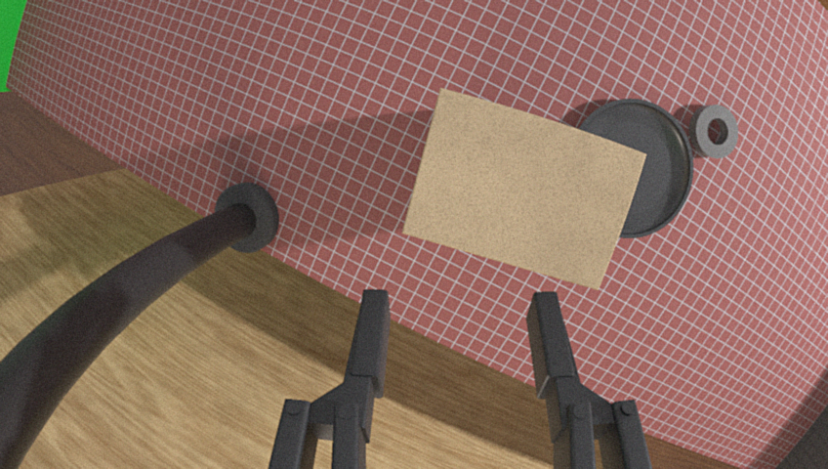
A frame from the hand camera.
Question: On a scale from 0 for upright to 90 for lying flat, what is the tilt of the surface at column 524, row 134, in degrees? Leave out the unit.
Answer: 90

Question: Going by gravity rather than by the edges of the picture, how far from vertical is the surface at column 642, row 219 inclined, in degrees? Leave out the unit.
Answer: 71

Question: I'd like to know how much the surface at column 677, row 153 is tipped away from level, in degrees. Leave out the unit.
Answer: 21

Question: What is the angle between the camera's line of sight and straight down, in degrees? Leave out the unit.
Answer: 17

